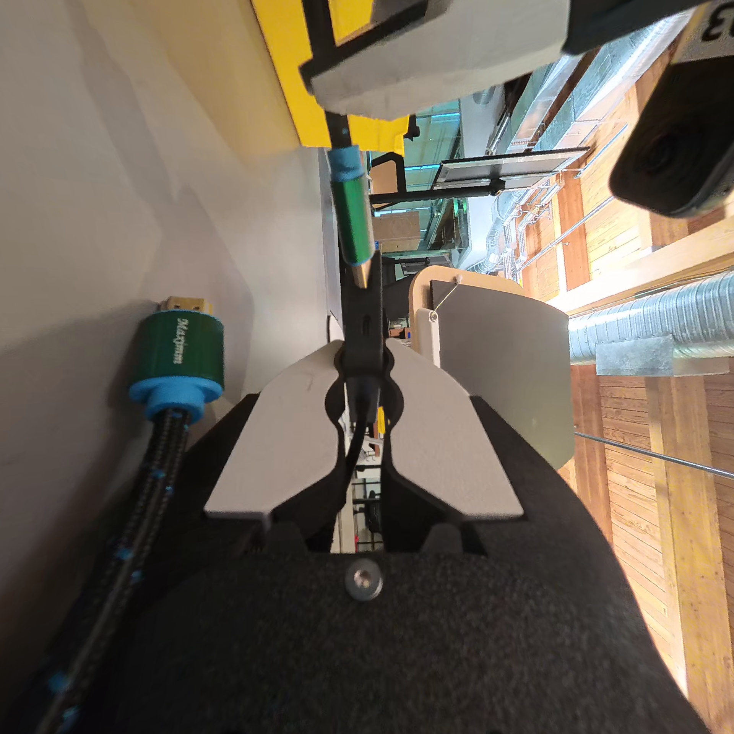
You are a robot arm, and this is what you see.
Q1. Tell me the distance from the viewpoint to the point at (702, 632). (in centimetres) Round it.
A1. The camera is 253 centimetres from the point at (702, 632).

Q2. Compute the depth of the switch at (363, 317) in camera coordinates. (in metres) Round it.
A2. It's 0.11 metres away.

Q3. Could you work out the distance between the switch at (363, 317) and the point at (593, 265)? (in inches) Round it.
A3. I'd say 189 inches.

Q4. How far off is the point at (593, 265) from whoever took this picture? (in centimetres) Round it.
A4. The point at (593, 265) sits about 381 centimetres away.

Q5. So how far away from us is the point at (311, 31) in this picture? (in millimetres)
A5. The depth is 75 millimetres.

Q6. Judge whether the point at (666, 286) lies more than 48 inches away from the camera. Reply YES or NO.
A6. YES

